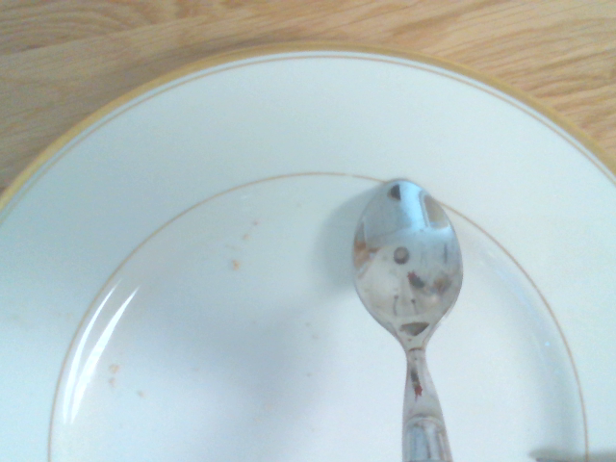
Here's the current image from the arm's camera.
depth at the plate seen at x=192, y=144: 7.5 in
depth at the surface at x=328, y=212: 7.8 in
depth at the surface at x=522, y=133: 7.3 in
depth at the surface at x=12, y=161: 8.3 in
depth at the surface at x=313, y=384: 7.8 in
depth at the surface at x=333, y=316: 7.9 in
